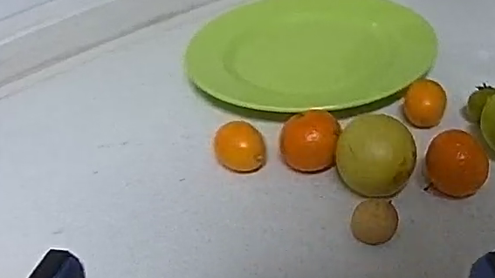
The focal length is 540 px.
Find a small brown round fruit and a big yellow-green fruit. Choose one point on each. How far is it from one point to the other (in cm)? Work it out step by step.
Small brown round fruit: at (372, 220), depth ≈ 28.6 cm
Big yellow-green fruit: at (377, 153), depth ≈ 30.5 cm
Gap in the image plane ≈ 3.6 cm
Depth gap = 30.5 - 28.6 = 1.9 cm
Distance = sqrt(gap in the image plane^2 + depth gap^2) = sqrt(3.6^2 + 1.9^2) = 4.1 cm
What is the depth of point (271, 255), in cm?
29.5
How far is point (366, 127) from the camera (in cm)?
31.4
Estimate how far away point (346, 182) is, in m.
0.318
